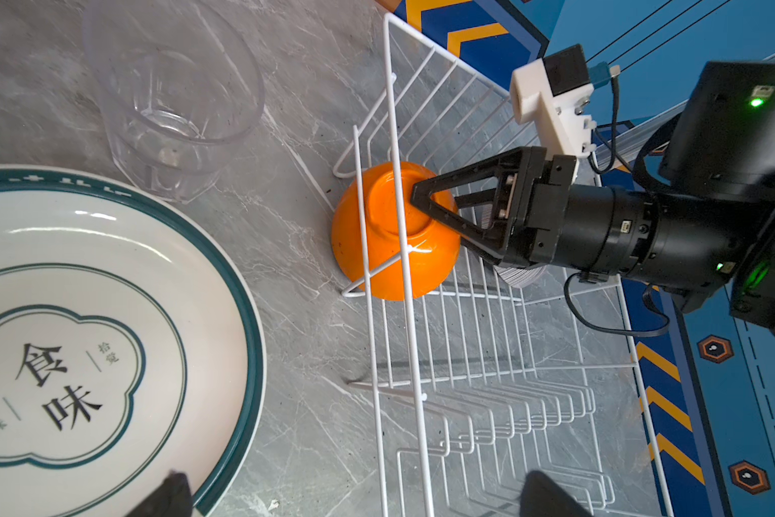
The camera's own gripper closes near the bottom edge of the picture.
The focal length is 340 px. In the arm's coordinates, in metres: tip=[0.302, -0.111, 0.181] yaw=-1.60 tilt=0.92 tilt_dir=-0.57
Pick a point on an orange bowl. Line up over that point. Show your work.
Orange bowl: pixel (433, 241)
Where the gripper would land: (231, 448)
Gap right in the image ≈ 0.124 m
Gap up in the image ≈ 0.133 m
Image right, in the arm's axes = (cos(yaw), sin(yaw)) = (cos(-1.60), sin(-1.60)) = (-0.029, -1.000)
Image up, in the arm's axes = (-sin(yaw), cos(yaw)) = (1.000, -0.029)
Move = gap right · image right + gap up · image up = 0.124 · (-0.029, -1.000) + 0.133 · (1.000, -0.029) = (0.129, -0.128) m
New position = tip + move = (0.302, -0.111) + (0.129, -0.128) = (0.431, -0.239) m
Length of the move = √(0.129² + (-0.128)²) = 0.182 m
Lined up before moving (within 0.02 m)? 0.182 ≥ 0.02, so no
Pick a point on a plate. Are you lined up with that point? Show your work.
Plate: pixel (76, 372)
Where the gripper would land: (231, 448)
Gap right in the image ≈ -0.078 m
Gap up in the image ≈ 0.039 m
Image right, in the arm's axes = (cos(yaw), sin(yaw)) = (cos(-1.60), sin(-1.60)) = (-0.029, -1.000)
Image up, in the arm's axes = (-sin(yaw), cos(yaw)) = (1.000, -0.029)
Move = gap right · image right + gap up · image up = -0.078 · (-0.029, -1.000) + 0.039 · (1.000, -0.029) = (0.041, 0.077) m
New position = tip + move = (0.302, -0.111) + (0.041, 0.077) = (0.343, -0.034) m
Length of the move = √(0.041² + 0.077²) = 0.087 m
Lined up (within 0.02 m)? 0.087 ≥ 0.02, so no
